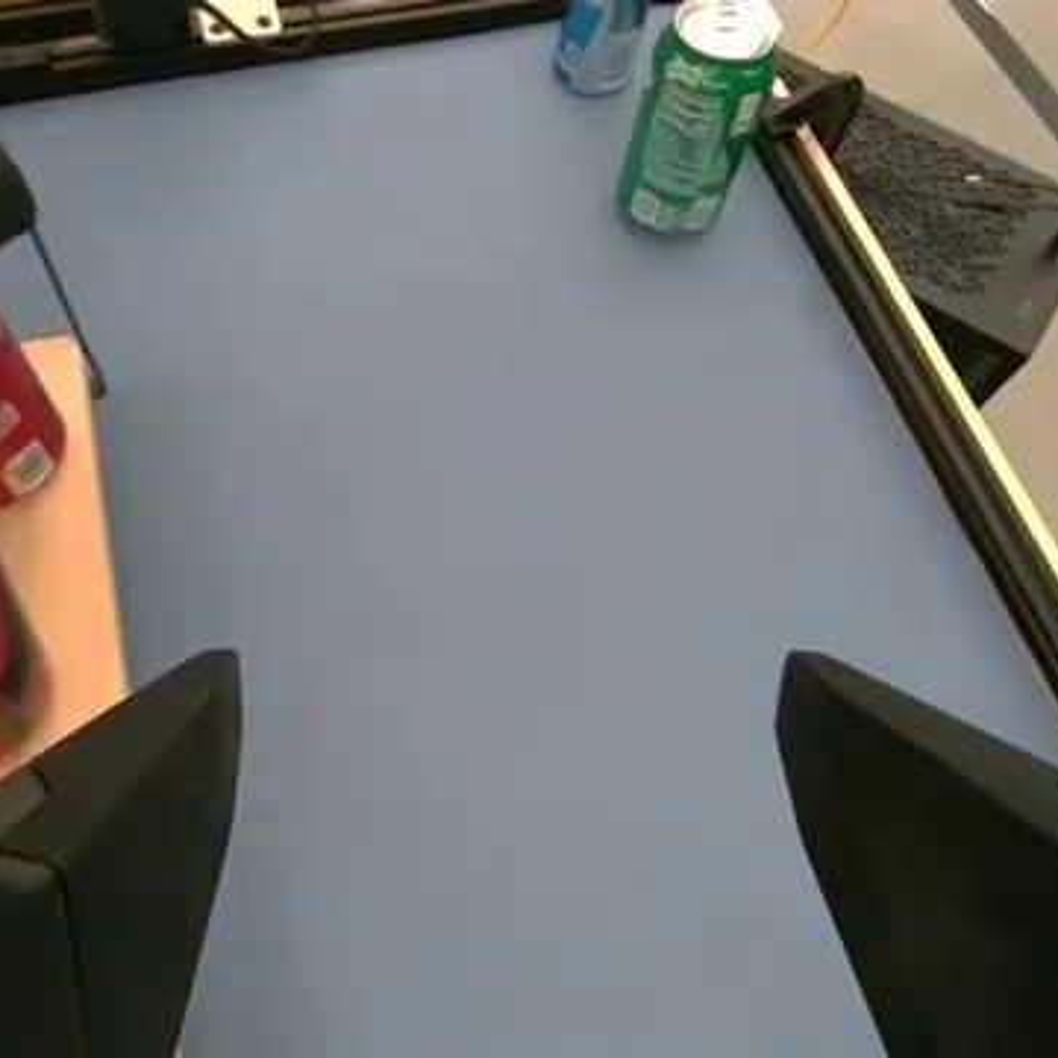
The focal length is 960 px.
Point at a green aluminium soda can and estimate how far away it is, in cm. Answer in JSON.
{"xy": [718, 45], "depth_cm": 48.0}
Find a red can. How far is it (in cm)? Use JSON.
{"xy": [13, 427], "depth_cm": 39.4}
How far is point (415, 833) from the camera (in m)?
0.418
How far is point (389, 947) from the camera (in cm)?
39.6
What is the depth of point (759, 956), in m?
0.401
